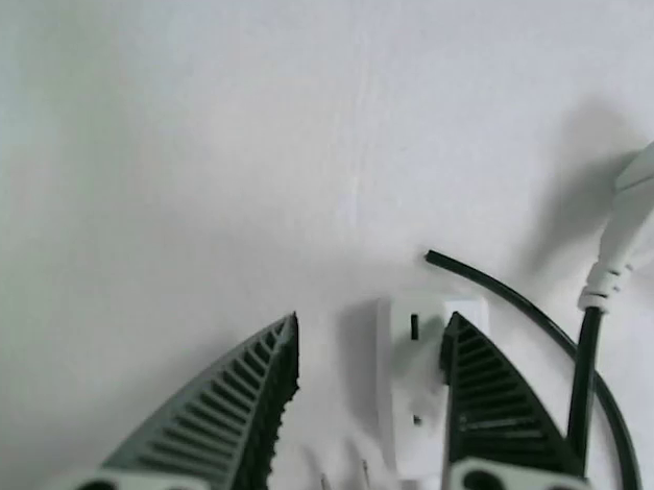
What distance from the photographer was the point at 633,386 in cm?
14.5

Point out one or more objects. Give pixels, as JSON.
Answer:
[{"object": "socket", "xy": [410, 370]}]

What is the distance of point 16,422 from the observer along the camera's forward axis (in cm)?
15.0

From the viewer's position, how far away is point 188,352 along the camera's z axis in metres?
0.151

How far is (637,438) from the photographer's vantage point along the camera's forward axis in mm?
145

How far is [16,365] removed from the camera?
0.492ft
